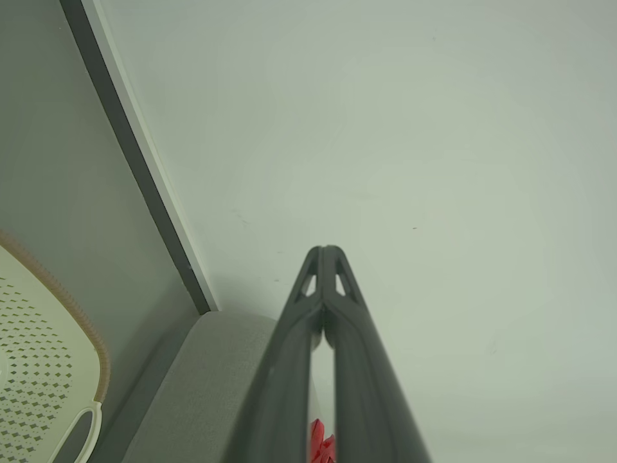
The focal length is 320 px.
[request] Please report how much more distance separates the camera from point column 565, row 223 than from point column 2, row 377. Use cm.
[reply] 20.8 centimeters
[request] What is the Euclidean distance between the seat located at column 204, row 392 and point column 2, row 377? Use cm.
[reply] 28.8 centimeters
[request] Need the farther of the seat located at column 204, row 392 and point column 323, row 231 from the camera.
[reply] Point column 323, row 231
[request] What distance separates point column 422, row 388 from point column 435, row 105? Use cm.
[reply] 86.1 centimeters
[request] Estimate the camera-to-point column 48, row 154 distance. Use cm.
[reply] 49.8 centimeters
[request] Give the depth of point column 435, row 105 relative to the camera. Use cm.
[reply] 53.1 centimeters
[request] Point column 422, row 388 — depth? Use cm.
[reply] 98.6 centimeters
